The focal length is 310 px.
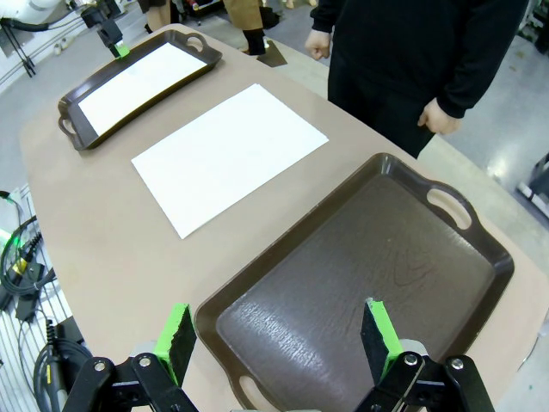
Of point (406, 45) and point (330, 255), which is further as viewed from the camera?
point (406, 45)

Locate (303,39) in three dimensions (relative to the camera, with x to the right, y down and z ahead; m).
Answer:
(0.233, -1.359, 2.287)

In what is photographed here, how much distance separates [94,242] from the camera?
0.466 meters

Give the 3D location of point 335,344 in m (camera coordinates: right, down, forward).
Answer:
(0.075, 0.171, 0.354)

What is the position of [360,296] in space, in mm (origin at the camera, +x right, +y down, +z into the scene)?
(113, 117, 382)

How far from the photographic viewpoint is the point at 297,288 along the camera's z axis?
1.302ft

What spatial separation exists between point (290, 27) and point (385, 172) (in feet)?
8.063

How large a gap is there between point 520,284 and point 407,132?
1.699ft

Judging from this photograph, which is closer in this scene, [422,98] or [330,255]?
[330,255]

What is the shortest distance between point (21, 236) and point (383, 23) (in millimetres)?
1034

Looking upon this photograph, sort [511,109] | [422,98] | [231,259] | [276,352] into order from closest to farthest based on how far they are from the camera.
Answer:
[276,352] → [231,259] → [422,98] → [511,109]

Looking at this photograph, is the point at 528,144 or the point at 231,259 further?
the point at 528,144

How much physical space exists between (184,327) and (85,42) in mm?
4232

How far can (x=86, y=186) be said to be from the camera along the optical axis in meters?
0.533

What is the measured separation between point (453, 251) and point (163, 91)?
2.051ft

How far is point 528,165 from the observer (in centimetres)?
154.4

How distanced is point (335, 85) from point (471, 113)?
1539 mm

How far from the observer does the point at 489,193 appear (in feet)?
4.774

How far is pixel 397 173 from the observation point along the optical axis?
0.464 meters

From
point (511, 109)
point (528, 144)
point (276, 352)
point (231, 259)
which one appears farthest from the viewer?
point (511, 109)

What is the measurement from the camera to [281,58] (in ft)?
6.836

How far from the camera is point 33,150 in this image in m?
0.617

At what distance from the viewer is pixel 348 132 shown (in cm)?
53.4
